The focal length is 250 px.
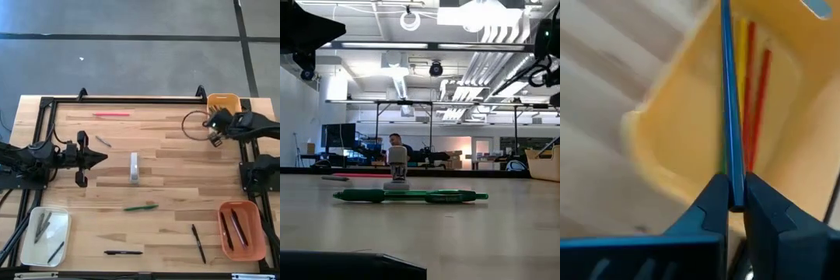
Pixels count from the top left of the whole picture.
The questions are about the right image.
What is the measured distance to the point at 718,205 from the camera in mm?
74

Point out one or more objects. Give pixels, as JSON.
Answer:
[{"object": "blue pencil", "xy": [726, 93]}]

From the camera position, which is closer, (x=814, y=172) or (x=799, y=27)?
(x=814, y=172)

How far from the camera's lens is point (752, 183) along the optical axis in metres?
0.09

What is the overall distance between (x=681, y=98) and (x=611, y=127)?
65mm

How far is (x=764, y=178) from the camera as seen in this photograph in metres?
0.24

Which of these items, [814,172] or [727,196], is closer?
[727,196]

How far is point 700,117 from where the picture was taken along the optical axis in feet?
0.76

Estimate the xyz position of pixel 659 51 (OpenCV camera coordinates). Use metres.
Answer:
(-0.036, -0.078, 0.225)

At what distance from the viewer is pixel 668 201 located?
21.4 centimetres

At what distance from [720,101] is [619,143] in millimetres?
99

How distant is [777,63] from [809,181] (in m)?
0.13

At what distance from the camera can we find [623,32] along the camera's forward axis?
216mm

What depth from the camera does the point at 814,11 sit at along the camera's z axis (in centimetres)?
23.0

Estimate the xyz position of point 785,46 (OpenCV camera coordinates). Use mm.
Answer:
(92, -101, 267)

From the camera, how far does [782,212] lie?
0.225 feet

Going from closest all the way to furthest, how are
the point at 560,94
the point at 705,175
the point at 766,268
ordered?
the point at 766,268, the point at 560,94, the point at 705,175

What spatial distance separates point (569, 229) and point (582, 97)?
0.10 m
